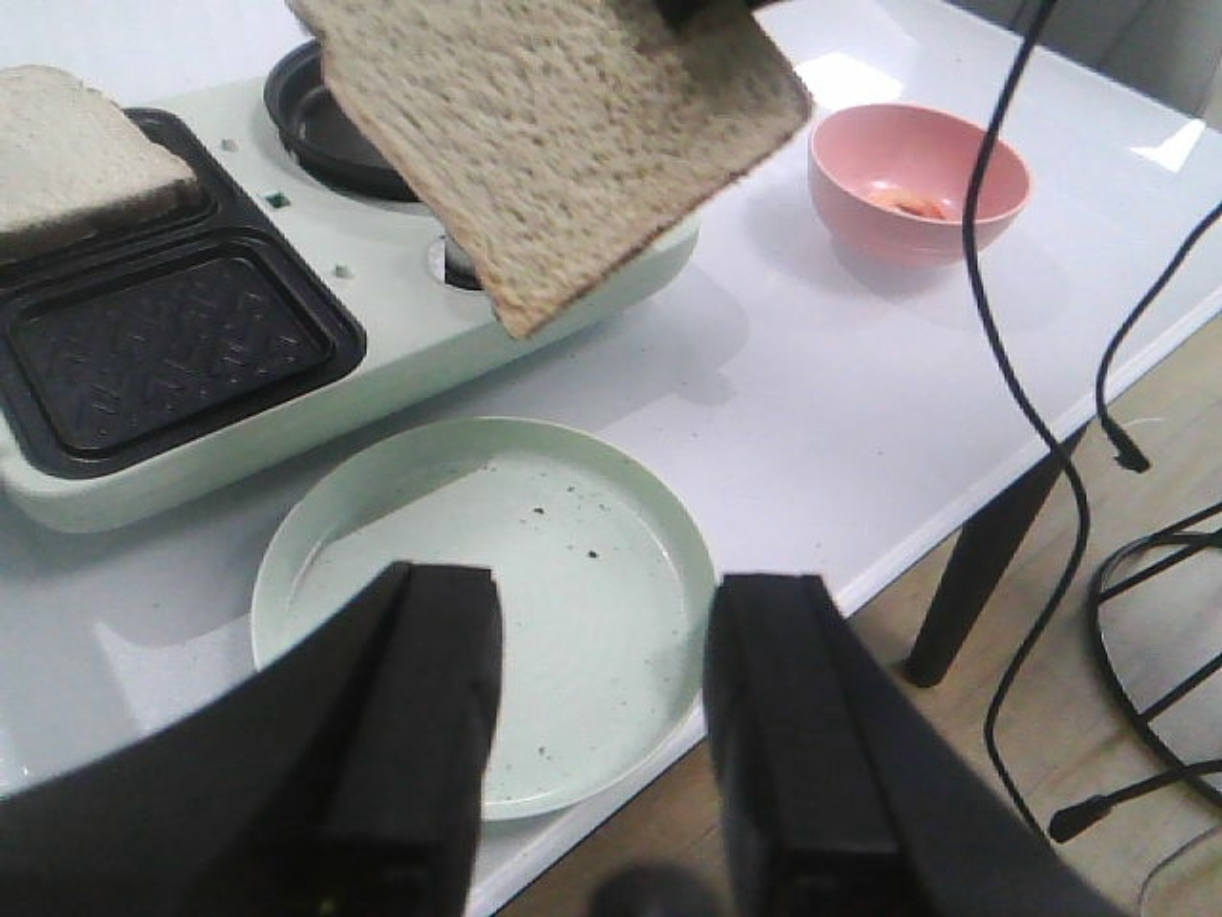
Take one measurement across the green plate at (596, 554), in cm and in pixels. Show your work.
Physical span ≈ 18.2 cm
Edge pixels: (323, 479), (683, 721)
Span in the image = sqrt((683 - 323)^2 + (721 - 479)^2) = 434 px
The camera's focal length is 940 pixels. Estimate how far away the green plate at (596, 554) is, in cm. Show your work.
Distance from the camera = focal length * physical span / span in the image = 940 * 18.2 / 434 = 39.4 cm
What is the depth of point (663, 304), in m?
0.546
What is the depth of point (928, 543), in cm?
44.4
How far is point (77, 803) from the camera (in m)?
0.066
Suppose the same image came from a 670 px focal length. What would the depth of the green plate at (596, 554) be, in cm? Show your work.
Distance from the camera = focal length * physical span / span in the image = 670 * 18.2 / 434 = 28.1 cm
